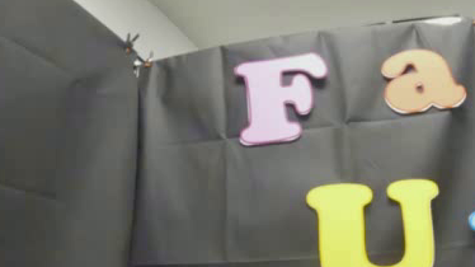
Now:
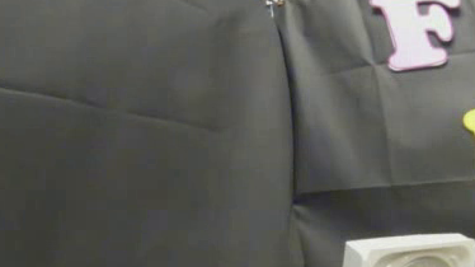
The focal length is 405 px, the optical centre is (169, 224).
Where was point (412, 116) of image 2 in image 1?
[254, 192]
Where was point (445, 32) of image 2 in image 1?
[304, 105]
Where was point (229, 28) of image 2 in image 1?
[85, 89]
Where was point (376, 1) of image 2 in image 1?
[241, 70]
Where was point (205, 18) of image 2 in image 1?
[60, 78]
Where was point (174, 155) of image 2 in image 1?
out of view
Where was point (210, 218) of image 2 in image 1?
out of view
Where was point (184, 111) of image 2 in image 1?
[15, 175]
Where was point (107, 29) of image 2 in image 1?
out of view
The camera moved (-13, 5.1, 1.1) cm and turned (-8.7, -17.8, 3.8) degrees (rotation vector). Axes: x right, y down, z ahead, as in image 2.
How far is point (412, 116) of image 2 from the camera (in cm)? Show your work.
In image 1: (254, 192)
Lens distortion: too large to triangulate
Depth by eye ≈ 99.9 cm
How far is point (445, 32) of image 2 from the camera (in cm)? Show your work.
In image 1: (304, 105)
Lens distortion: too large to triangulate
Depth by eye ≈ 90.5 cm
